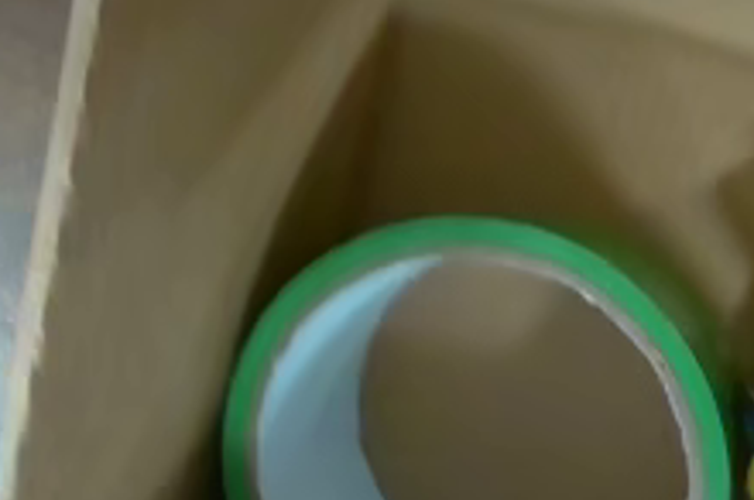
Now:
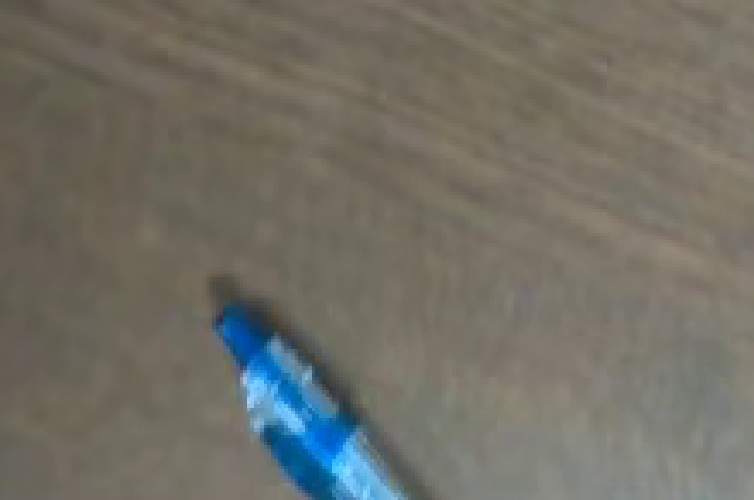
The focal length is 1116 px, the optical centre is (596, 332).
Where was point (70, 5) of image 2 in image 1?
out of view
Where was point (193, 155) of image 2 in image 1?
out of view
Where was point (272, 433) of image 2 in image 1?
out of view
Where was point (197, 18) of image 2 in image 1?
out of view
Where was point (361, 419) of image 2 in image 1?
out of view
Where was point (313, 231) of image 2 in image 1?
out of view
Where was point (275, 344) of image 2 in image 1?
out of view
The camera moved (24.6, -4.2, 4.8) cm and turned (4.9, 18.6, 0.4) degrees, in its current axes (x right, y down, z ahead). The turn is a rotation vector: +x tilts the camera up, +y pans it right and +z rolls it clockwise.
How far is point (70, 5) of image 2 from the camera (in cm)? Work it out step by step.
Same point in image 1: out of view, so can't triangulate
Depth by eye ≈ 20.5 cm
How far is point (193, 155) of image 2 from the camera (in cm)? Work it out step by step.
Same point in image 1: out of view, so can't triangulate
Depth by eye ≈ 21.0 cm
